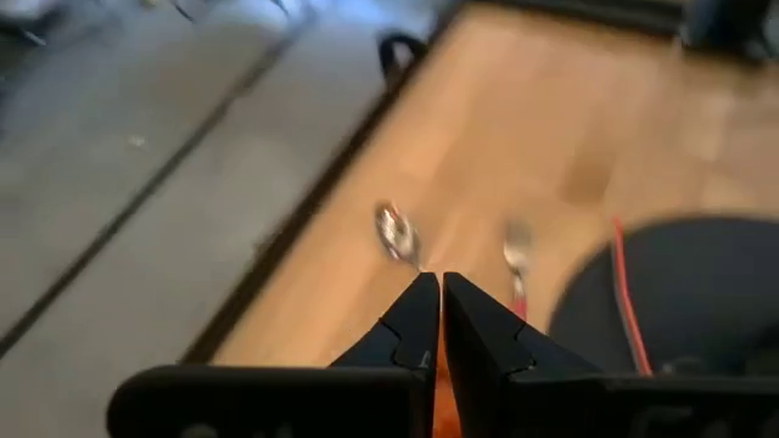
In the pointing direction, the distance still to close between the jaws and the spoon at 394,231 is 31.9 centimeters.
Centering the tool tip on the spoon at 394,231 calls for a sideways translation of 0.9 centimeters left.
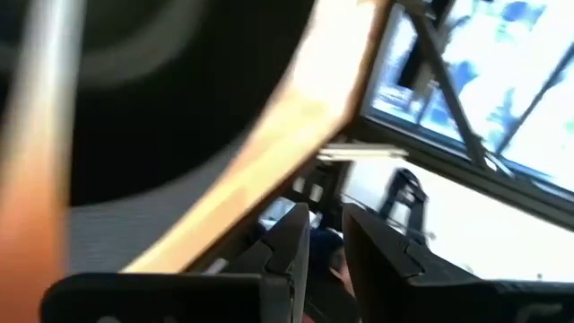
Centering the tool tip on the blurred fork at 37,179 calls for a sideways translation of 10.6 centimeters left.
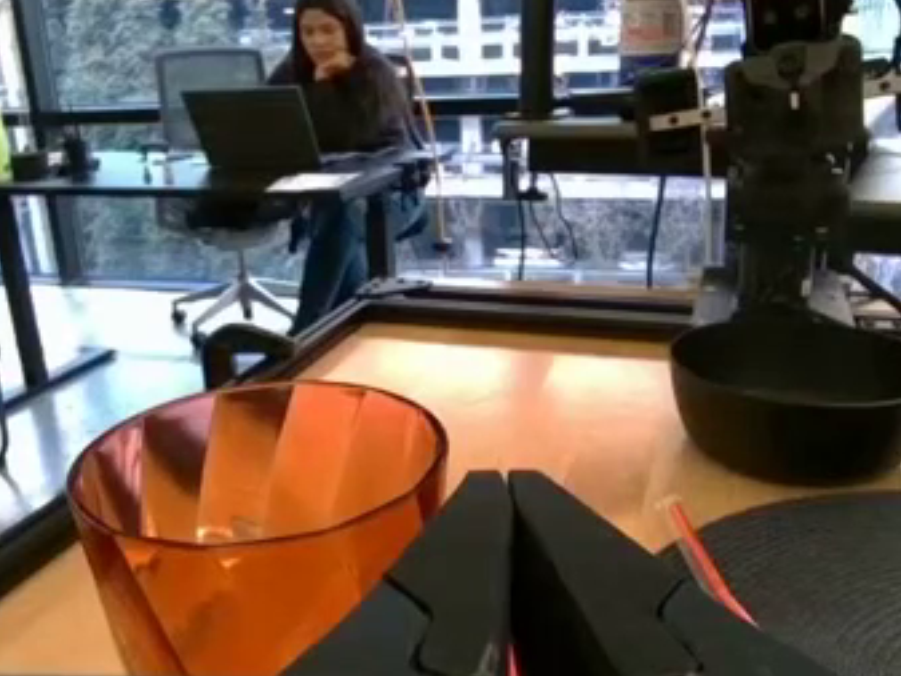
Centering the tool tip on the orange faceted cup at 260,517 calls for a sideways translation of 4.5 centimeters left.
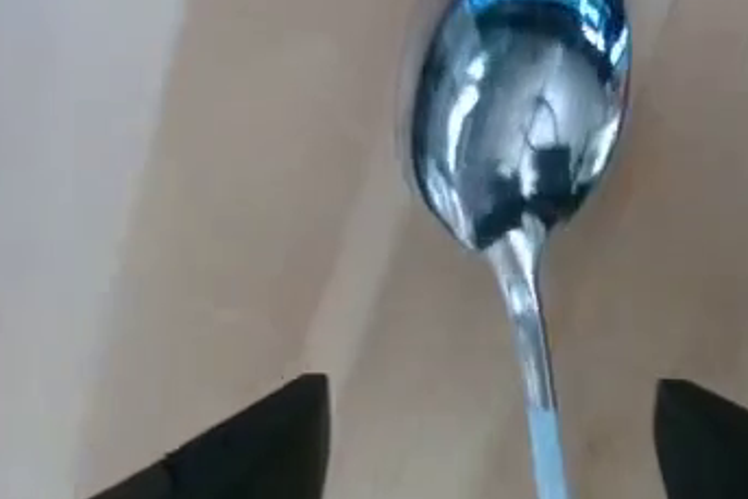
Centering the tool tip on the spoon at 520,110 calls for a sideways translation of 0.4 centimeters right.
